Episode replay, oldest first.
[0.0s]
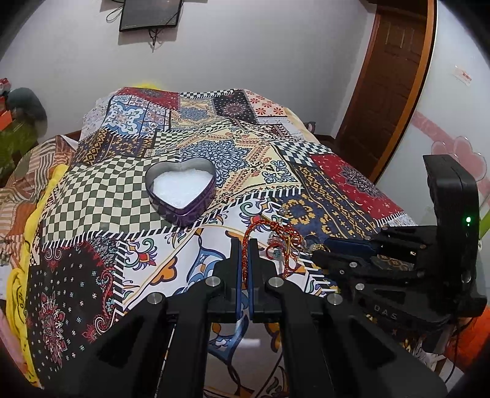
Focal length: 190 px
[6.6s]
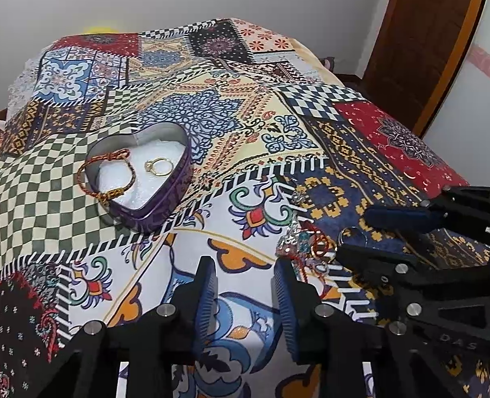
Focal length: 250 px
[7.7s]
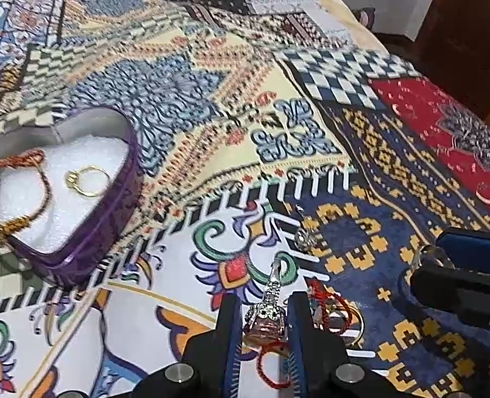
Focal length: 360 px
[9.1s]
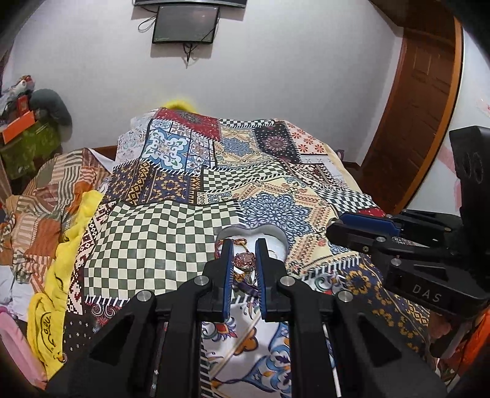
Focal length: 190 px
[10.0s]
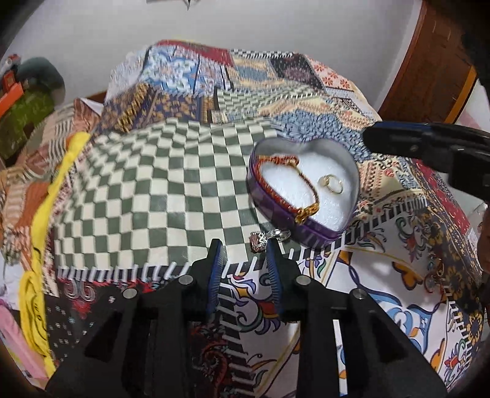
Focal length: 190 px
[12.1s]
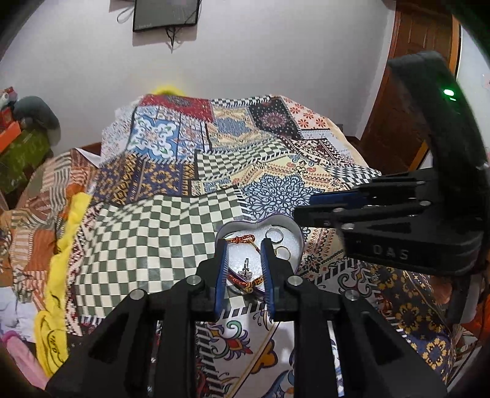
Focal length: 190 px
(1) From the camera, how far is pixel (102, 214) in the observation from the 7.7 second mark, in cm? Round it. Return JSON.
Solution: {"result_cm": 17}
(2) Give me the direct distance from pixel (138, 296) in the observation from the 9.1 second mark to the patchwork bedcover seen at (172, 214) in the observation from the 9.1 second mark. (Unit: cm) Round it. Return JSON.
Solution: {"result_cm": 25}
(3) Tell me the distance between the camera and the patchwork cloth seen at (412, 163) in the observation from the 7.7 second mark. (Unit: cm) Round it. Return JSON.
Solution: {"result_cm": 24}
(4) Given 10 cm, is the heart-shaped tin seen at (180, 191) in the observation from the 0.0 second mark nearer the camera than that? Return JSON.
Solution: {"result": false}
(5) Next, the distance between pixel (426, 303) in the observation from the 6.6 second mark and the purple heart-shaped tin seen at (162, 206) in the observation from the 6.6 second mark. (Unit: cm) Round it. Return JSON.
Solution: {"result_cm": 19}
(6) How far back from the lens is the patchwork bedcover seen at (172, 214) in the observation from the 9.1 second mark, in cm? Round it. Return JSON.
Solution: {"result_cm": 30}
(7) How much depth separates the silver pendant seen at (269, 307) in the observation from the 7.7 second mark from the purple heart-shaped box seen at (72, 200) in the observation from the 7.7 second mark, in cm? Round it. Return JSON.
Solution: {"result_cm": 3}
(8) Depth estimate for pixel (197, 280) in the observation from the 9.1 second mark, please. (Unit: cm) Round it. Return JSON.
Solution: {"result_cm": 8}
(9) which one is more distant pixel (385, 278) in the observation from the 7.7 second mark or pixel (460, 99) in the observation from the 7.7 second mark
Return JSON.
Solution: {"result": "pixel (460, 99) in the observation from the 7.7 second mark"}
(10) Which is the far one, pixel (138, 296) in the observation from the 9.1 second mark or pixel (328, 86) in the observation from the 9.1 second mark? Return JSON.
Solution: {"result": "pixel (328, 86) in the observation from the 9.1 second mark"}
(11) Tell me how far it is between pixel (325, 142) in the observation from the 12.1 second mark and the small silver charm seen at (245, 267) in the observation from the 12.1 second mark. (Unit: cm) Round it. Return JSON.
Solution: {"result_cm": 53}
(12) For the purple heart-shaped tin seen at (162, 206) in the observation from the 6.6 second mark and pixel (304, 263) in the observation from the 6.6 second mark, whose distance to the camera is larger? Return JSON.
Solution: {"result": "purple heart-shaped tin seen at (162, 206) in the observation from the 6.6 second mark"}
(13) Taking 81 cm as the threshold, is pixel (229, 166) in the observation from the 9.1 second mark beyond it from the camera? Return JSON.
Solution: {"result": false}
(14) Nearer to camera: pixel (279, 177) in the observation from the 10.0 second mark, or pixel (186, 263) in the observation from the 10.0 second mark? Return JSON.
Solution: {"result": "pixel (186, 263) in the observation from the 10.0 second mark"}
